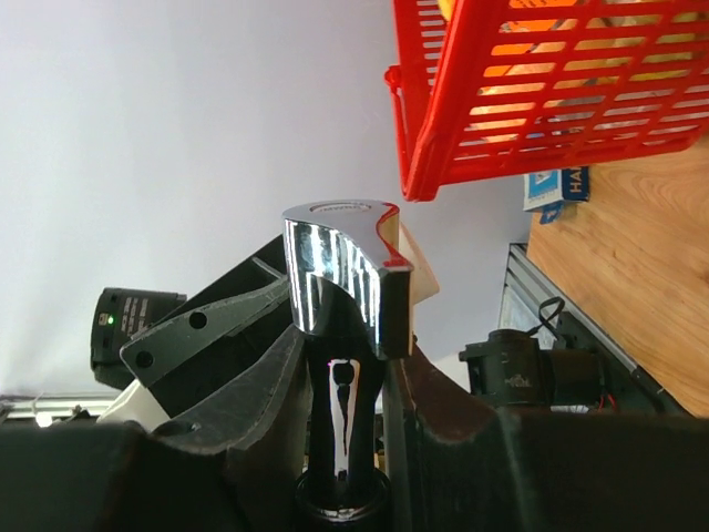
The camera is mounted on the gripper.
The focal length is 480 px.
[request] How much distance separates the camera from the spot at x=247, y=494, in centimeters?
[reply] Around 6.1 centimeters.
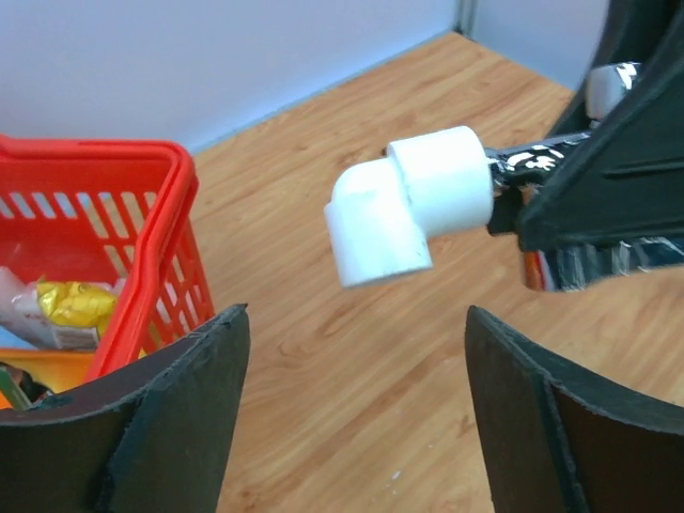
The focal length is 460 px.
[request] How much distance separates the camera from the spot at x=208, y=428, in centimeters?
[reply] Around 11.0 centimeters.
